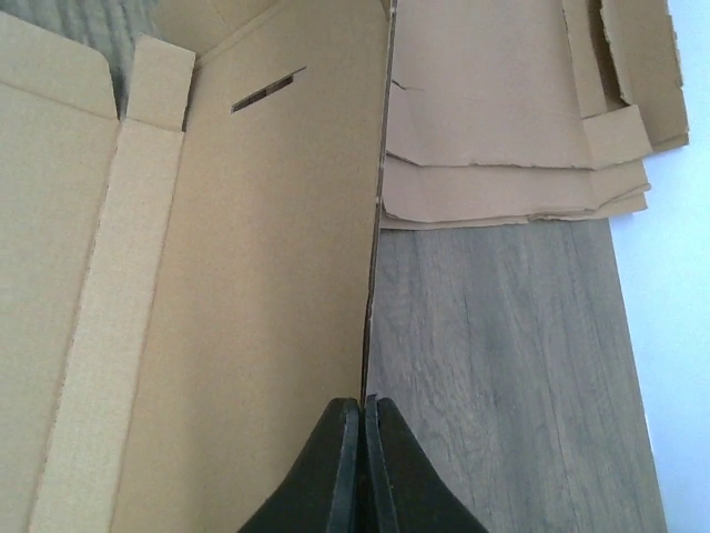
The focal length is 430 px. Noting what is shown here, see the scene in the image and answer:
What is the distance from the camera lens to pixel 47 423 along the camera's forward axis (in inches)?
7.04

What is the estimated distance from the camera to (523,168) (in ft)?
1.257

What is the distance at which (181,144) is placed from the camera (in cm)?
22.0

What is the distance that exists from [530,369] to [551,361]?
3.4cm

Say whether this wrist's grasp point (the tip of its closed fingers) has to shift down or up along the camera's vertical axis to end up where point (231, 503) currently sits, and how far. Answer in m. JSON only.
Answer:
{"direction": "down", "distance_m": 0.045}

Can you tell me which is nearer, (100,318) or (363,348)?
(363,348)

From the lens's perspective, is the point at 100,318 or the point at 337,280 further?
the point at 100,318

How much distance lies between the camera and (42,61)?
189 millimetres

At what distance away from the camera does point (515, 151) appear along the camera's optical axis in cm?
37.6

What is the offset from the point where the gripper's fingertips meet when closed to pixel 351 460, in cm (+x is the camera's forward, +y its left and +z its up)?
(-2.3, 0.2, 0.2)

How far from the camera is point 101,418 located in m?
0.190

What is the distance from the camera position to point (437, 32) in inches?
13.39

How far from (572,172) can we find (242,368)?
40.6cm

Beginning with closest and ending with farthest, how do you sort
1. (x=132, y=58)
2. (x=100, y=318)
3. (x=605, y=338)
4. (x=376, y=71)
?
1. (x=376, y=71)
2. (x=100, y=318)
3. (x=132, y=58)
4. (x=605, y=338)

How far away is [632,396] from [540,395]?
0.570 feet

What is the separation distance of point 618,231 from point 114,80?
52.4 cm

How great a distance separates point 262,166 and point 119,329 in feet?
0.342

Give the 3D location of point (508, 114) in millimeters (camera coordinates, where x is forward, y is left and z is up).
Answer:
(379, -137, 133)

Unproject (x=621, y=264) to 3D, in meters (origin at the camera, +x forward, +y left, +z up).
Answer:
(0.508, -0.318, 0.002)

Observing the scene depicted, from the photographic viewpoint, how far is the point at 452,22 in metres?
0.351

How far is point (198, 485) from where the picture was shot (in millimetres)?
160

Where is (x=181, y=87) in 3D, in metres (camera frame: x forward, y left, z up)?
(0.217, 0.086, 0.090)

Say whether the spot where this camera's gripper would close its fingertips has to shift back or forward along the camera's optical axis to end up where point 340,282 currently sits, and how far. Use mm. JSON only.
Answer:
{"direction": "forward", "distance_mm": 28}

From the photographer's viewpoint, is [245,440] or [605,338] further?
[605,338]

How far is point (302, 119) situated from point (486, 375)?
26.4 cm

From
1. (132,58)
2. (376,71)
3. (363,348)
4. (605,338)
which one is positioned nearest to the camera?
(363,348)

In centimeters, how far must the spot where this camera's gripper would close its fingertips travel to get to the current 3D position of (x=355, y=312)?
3.0
